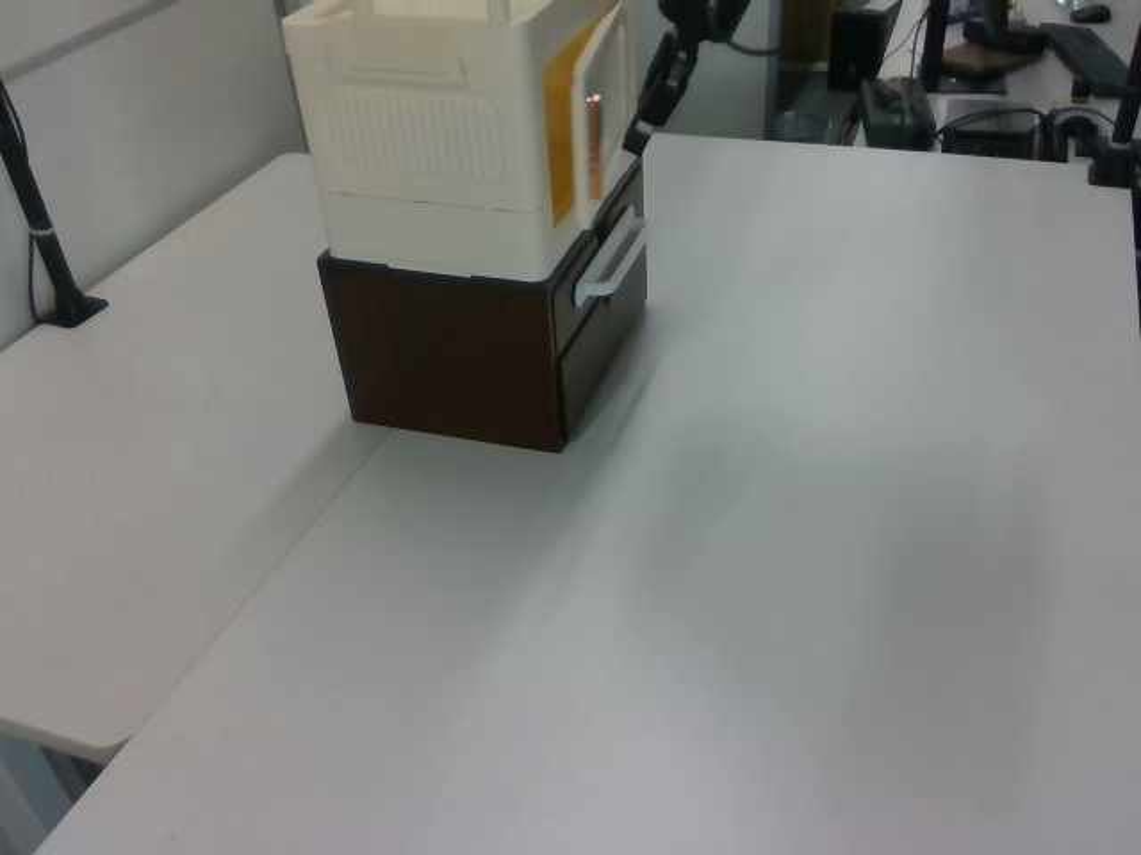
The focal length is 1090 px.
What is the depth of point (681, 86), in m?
0.97
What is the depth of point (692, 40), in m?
0.97
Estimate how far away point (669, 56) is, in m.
0.98
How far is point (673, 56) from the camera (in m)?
0.97
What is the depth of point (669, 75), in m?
0.96
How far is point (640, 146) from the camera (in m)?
1.05
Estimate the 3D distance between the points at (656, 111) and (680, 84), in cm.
4.7
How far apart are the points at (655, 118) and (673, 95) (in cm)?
4.0
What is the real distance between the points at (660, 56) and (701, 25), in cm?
5.2
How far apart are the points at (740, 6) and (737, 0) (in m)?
0.009
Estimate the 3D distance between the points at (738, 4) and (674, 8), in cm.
5.6
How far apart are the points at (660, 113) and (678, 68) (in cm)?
5.0
